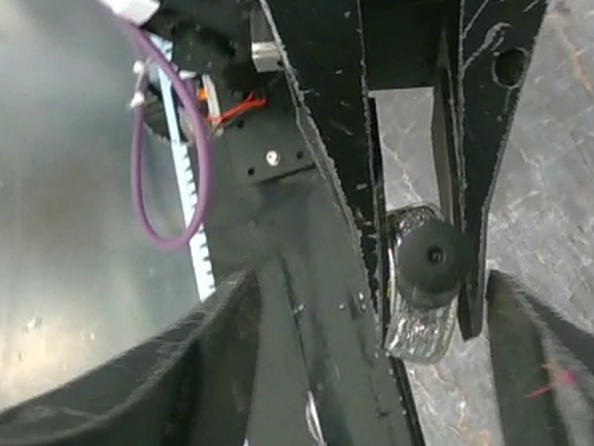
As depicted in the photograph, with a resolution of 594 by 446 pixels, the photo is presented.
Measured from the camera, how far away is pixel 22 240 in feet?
1.870

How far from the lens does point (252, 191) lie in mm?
514

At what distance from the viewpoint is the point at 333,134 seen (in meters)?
0.152

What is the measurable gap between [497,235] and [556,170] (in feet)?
0.205

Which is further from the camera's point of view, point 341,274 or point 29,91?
point 29,91

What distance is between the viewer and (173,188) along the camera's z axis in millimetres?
536

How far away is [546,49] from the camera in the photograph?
1.519 feet

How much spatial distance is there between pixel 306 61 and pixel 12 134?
0.520 m

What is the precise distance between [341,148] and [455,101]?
29mm

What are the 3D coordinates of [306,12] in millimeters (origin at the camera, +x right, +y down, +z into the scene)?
(2, -43, 132)

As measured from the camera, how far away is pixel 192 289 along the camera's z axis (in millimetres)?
514

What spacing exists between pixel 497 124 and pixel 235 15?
0.942ft

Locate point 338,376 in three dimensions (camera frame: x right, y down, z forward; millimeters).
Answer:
(30, 107, 463)

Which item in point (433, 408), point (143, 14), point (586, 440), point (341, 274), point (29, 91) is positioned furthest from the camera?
point (29, 91)

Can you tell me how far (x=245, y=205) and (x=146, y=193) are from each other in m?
0.086

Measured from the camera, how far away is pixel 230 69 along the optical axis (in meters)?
0.473

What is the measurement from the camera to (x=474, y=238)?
0.162m

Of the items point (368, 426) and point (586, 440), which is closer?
point (586, 440)

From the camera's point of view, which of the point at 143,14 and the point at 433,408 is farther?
the point at 433,408

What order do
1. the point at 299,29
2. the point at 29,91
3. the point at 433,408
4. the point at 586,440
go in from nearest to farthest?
the point at 586,440, the point at 299,29, the point at 433,408, the point at 29,91

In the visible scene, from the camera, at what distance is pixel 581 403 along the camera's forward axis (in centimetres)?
7.7

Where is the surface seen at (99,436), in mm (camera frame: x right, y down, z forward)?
(-20, 22, 70)

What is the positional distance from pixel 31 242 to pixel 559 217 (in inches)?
16.47
